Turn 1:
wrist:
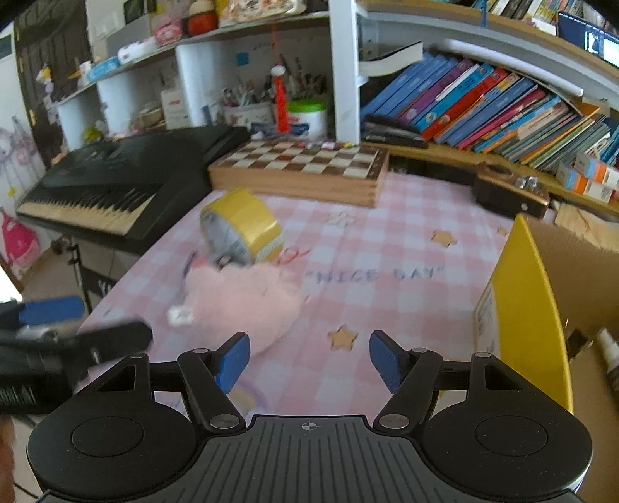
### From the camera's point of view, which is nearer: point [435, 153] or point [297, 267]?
Point [297, 267]

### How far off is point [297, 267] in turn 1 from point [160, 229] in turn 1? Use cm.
24.1 centimeters

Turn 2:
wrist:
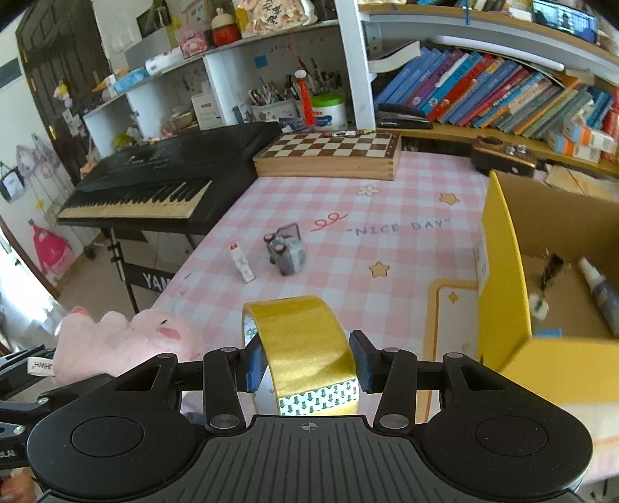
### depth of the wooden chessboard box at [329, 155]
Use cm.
51.3 centimeters

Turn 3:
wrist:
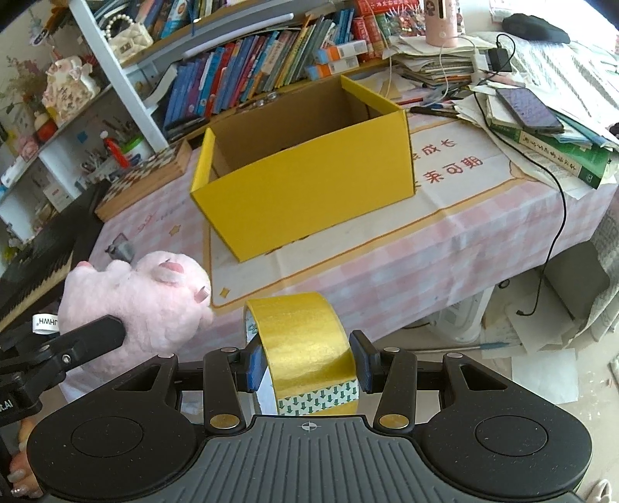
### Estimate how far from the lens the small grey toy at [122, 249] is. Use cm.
43.8 centimeters

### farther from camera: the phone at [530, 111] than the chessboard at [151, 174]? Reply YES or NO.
NO

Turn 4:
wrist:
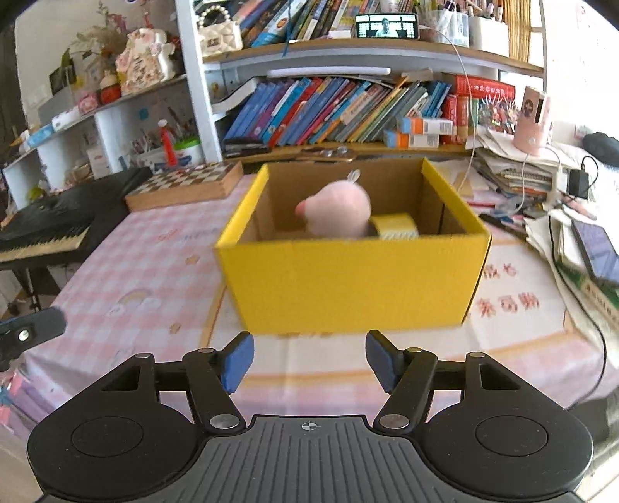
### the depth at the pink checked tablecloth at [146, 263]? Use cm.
44.4 centimeters

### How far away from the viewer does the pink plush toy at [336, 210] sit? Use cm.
32.2 centimeters

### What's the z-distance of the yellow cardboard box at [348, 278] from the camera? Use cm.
24.7 centimeters

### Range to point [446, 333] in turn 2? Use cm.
27.6 centimeters

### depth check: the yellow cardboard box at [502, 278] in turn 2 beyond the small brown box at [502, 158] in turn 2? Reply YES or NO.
NO

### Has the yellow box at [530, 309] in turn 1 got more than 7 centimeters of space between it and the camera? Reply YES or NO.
YES

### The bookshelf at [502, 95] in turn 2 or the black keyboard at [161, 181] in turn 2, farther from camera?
The black keyboard

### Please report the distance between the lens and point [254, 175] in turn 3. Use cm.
27.6 centimeters

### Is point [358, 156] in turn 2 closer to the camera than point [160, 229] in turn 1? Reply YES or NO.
NO

